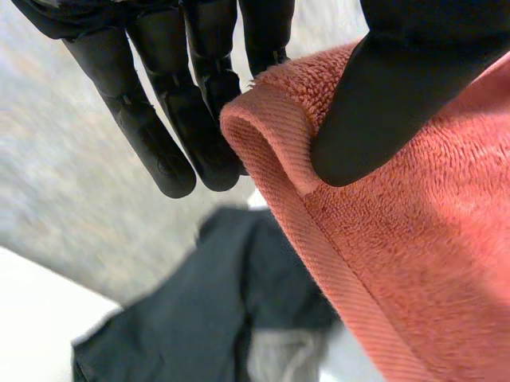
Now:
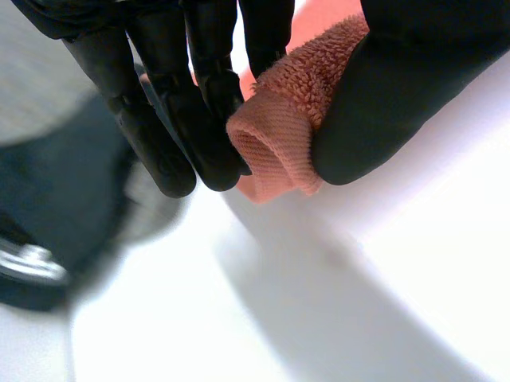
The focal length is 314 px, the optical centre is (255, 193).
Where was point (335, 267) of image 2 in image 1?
out of view
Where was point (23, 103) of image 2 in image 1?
[134, 253]
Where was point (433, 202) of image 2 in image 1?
out of view
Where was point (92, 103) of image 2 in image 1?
[204, 265]
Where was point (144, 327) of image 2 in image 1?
out of view
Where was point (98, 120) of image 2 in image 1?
[213, 289]
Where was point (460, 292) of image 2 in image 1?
out of view
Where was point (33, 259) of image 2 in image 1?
out of view
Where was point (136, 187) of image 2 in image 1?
[262, 368]
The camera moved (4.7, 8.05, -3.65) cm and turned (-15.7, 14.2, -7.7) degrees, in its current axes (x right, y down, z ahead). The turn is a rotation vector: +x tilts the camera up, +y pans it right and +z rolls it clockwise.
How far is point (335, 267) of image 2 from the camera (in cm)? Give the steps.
Match in image 1: out of view, so can't triangulate
Depth by eye: about 22.7 cm
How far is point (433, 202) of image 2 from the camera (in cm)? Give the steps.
Match in image 1: out of view, so can't triangulate
Depth by eye: about 20.4 cm
